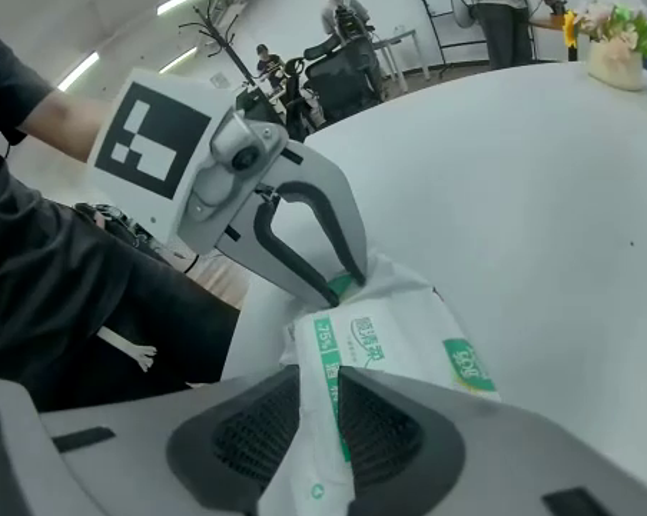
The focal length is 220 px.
Prompt: Which of pixel (x=504, y=282) and pixel (x=271, y=292) is at the front, depth-wise?
Response: Pixel (x=504, y=282), by the look of it.

Prompt: At what distance from the camera does pixel (x=199, y=250) appear, in meters?
Response: Around 0.147 meters.

Prompt: I'd like the distance from the camera to pixel (x=444, y=185). Use meters.
Response: Maybe 0.236 meters.

Prompt: Estimate, in the real 3D scene, the distance from pixel (x=199, y=250) to pixel (x=425, y=160). Use meters.
Response: Looks like 0.299 meters.

